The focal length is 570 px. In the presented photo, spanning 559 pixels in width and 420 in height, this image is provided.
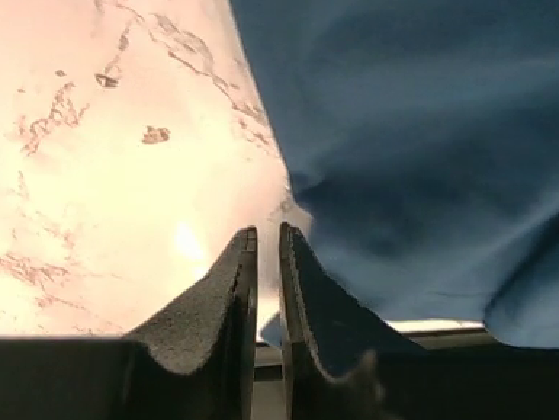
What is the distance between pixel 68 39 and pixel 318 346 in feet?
0.425

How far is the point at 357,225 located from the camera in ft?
0.641

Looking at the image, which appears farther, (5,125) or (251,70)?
(5,125)

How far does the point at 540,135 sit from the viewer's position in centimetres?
16.7

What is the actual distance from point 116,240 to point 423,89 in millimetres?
138

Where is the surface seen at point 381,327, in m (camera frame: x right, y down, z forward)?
(0.015, 0.018, 0.087)

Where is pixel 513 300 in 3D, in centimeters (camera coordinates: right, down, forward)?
(8.8, 3.4, 21.8)

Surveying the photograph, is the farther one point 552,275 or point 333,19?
point 552,275

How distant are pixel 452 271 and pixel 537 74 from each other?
0.240 feet

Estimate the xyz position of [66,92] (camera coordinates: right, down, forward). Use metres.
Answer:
(-0.068, -0.038, 0.178)

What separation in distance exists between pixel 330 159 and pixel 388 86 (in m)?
0.032

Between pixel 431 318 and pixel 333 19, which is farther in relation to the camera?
pixel 431 318

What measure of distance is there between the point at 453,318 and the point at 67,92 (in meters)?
0.182

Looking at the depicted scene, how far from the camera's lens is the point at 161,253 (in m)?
0.240

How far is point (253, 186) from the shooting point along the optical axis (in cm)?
20.6

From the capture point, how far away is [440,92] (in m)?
0.165

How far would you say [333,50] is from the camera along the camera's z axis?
157mm

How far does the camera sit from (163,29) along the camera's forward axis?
15.9cm

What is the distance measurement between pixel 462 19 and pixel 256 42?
5.6 centimetres

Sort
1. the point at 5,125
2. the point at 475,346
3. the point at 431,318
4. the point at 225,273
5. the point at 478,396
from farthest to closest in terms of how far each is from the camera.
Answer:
1. the point at 475,346
2. the point at 431,318
3. the point at 5,125
4. the point at 225,273
5. the point at 478,396

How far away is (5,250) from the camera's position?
0.806 feet

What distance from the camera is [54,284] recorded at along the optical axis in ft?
0.864

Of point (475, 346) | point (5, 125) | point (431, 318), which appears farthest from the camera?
point (475, 346)
